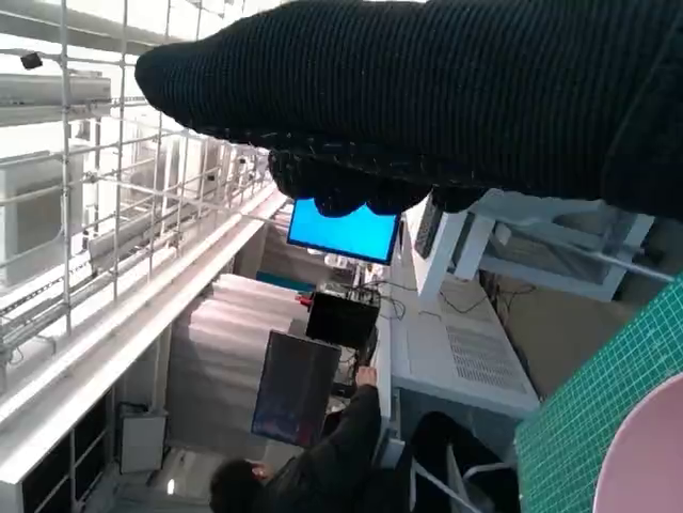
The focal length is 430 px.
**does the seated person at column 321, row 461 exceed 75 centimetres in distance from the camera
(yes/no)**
Yes.

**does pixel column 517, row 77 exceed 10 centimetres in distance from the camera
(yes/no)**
No.

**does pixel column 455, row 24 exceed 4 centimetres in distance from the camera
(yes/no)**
Yes.

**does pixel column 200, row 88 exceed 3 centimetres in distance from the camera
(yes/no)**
Yes.

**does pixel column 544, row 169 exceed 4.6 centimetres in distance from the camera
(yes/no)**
Yes.

